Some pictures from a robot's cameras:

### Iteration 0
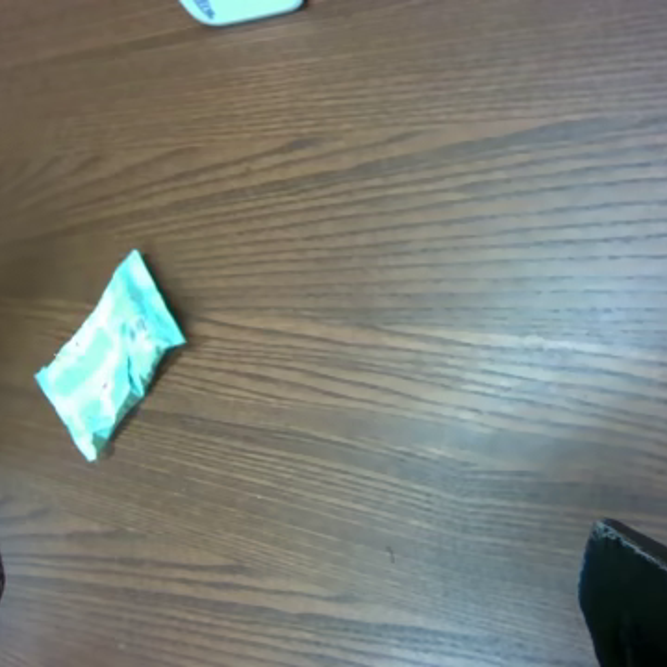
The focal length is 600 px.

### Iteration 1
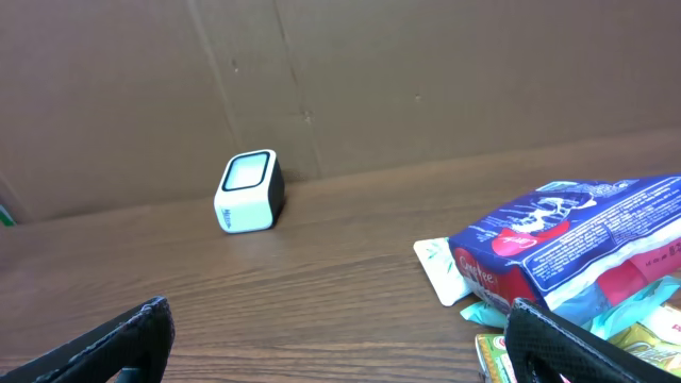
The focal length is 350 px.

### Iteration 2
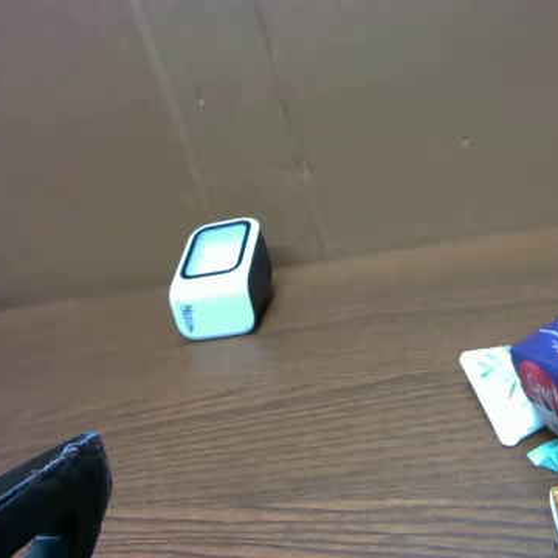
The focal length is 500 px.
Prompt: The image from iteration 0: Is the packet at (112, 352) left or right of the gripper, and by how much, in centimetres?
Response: Close to 12.5 cm to the left.

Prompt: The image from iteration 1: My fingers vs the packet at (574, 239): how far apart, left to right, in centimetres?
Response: I'd say 13.8 cm to the right.

